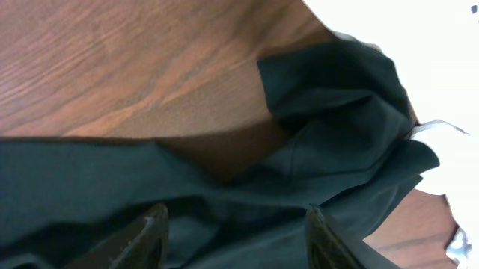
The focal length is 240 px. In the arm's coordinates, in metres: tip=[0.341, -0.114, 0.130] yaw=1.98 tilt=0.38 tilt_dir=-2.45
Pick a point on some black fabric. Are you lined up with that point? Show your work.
Black fabric: pixel (78, 187)
Where the gripper would land: (254, 161)
Gap right in the picture ≈ -0.189 m
Gap up in the picture ≈ -0.035 m
Picture right, in the arm's axes = (cos(yaw), sin(yaw)) = (cos(1.98), sin(1.98)) = (-0.398, 0.917)
Picture up, in the arm's axes = (-sin(yaw), cos(yaw)) = (-0.917, -0.398)
Move = gap right × picture right + gap up × picture up = -0.189 × (-0.398, 0.917) + (-0.035) × (-0.917, -0.398) = (0.107, -0.159) m
Goal = tip + move = (0.341, -0.114) + (0.107, -0.159) = (0.448, -0.273) m
Length of the move = √(0.107² + (-0.159)²) = 0.192 m
Lined up (within 0.02 m)? 0.192 ≥ 0.02, so no
